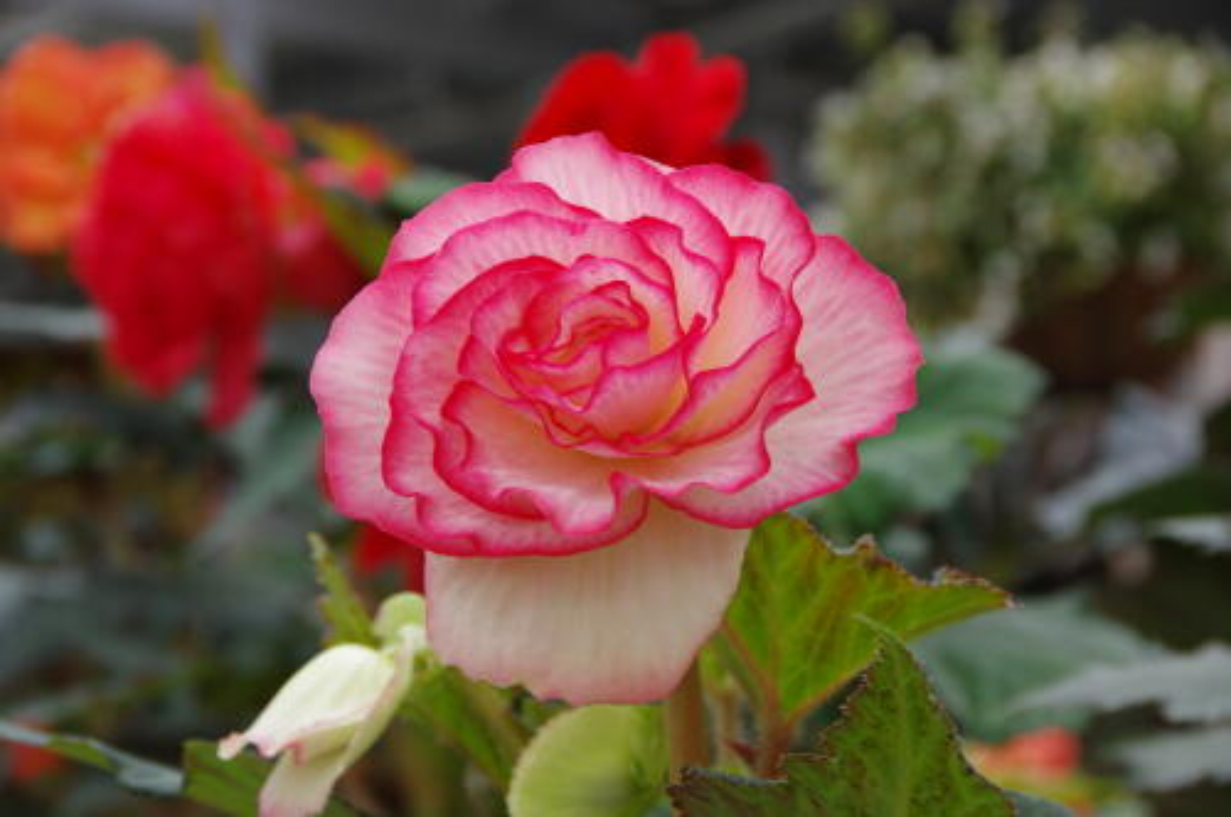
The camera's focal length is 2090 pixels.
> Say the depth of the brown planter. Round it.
60 inches.
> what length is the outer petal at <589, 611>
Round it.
2 inches.
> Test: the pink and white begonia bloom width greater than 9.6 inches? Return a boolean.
False
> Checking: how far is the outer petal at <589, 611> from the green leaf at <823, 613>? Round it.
3 inches.
